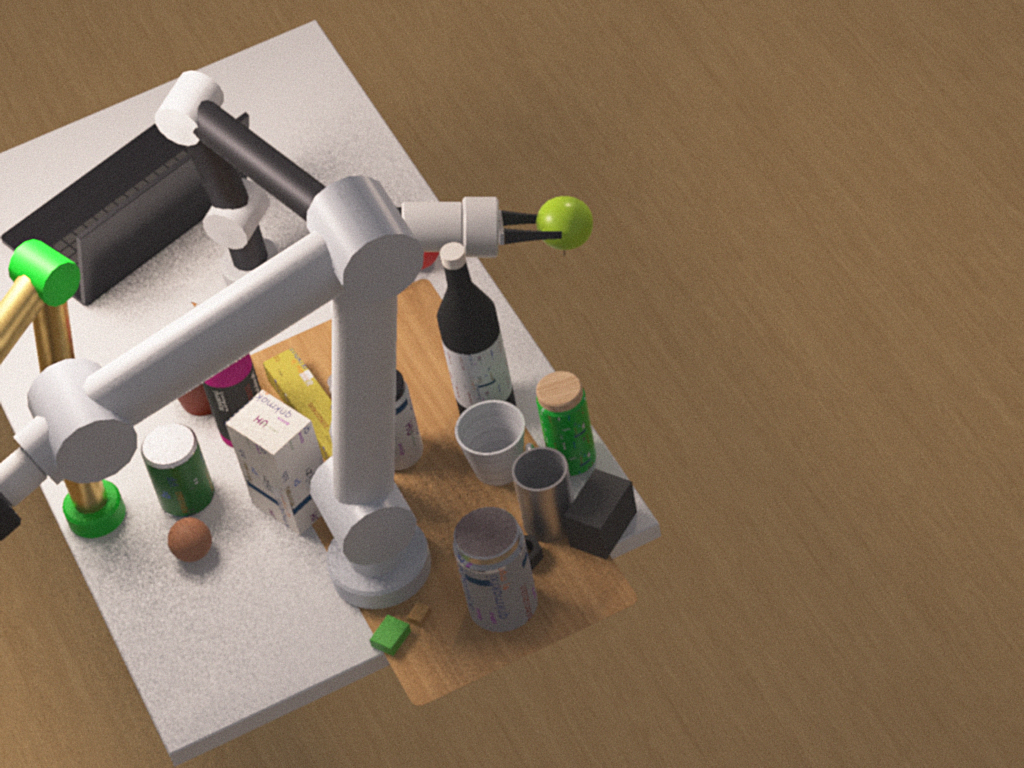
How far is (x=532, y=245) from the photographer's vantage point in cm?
486.6

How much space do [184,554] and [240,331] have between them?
51.1cm

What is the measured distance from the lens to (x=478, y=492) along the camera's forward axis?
11.691 feet

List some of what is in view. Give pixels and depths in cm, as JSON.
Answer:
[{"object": "box", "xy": [600, 514], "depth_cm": 343.1}, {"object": "block", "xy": [390, 635], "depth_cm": 341.5}]

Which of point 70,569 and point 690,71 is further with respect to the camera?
point 690,71

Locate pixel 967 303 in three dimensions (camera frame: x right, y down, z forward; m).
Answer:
(0.759, -0.134, 4.640)

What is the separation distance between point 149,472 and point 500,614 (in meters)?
0.51

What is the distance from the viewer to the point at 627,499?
346.4cm

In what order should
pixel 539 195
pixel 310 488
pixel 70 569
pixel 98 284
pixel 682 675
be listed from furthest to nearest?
pixel 539 195, pixel 70 569, pixel 682 675, pixel 98 284, pixel 310 488

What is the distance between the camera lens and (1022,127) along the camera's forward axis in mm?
4887

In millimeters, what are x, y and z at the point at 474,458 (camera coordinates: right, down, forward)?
(-47, 94, 3517)

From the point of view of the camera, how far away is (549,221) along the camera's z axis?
3.50 metres

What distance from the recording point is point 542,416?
348.1 cm

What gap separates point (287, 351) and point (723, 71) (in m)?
1.62

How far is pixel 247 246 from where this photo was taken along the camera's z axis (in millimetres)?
3793

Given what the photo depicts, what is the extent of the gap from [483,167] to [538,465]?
160.6 cm

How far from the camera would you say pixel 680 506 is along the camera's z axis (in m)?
4.45

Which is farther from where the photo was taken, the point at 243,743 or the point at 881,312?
the point at 881,312
